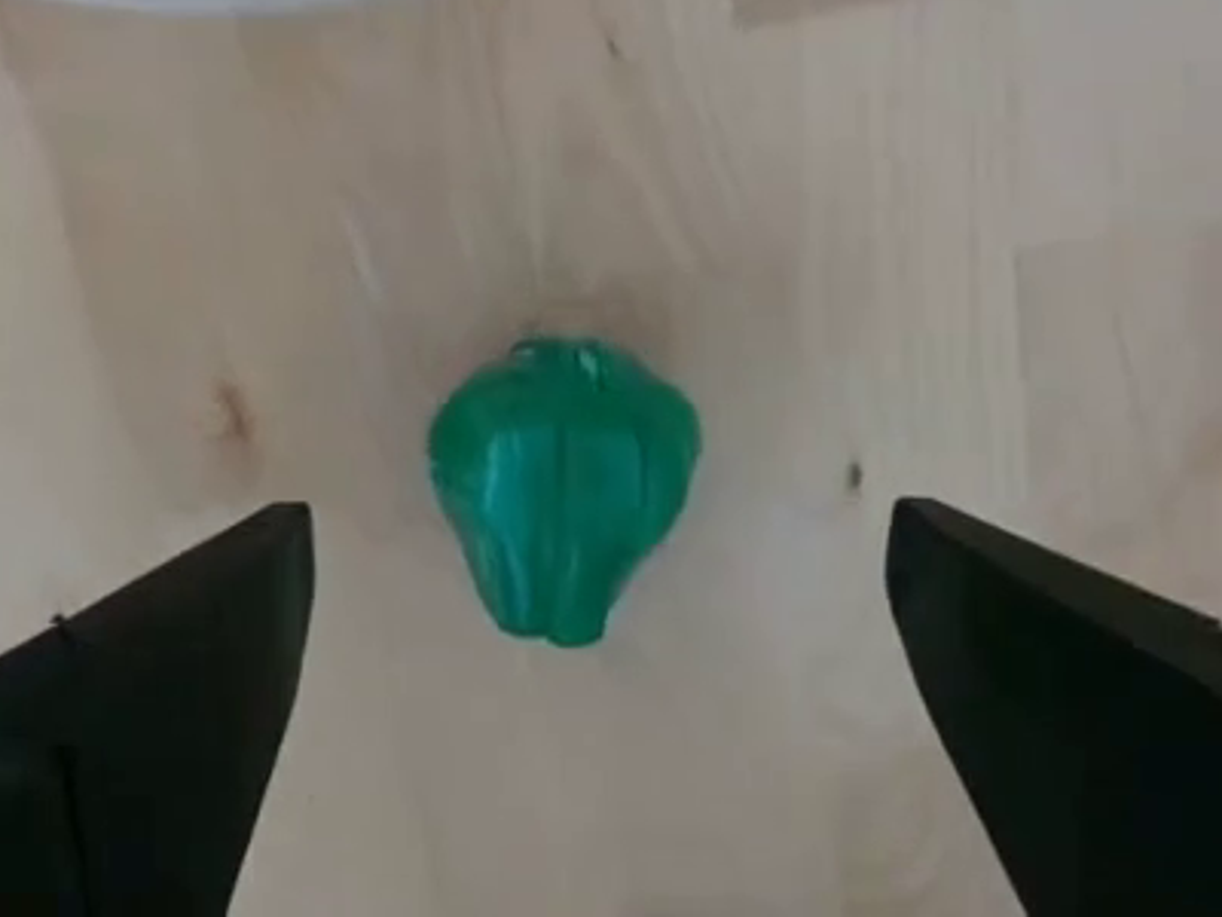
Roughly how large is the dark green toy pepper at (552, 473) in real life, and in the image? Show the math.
True span ≈ 5.1 cm
Edge pixels: (477, 591), (627, 357)
Apparent span = √((627 − 477)² + (591 − 357)²) = 278 px
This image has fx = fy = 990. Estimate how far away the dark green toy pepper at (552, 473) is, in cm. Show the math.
Depth = focal length × true span / apparent span = 990 × 5.1 / 278 = 18.2 cm
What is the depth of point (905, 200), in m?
0.192
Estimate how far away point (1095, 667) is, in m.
0.073
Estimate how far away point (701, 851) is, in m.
0.235
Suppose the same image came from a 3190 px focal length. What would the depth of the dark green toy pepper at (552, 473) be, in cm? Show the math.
Depth = focal length × true span / apparent span = 3190 × 5.1 / 278 = 58.5 cm
